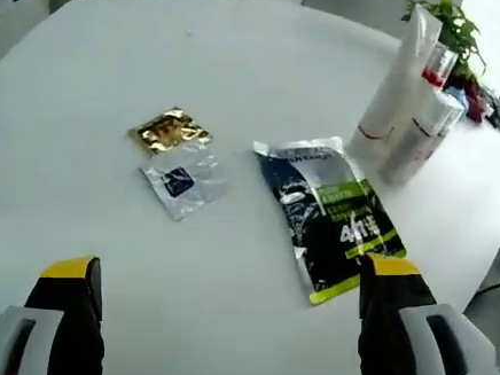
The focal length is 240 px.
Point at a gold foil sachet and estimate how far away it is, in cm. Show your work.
Position in the image: (172, 129)
Opposite edges: (135, 136), (197, 124)
Span in the image = √((197 - 135)² + (136 - 124)²) = 63 px
Physical span ≈ 6.7 cm
Depth = focal length · physical span / span in the image = 240 · 6.7 / 63 = 25.5 cm
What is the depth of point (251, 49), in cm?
42.7
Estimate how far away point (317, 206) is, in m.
0.203
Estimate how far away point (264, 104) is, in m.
0.305
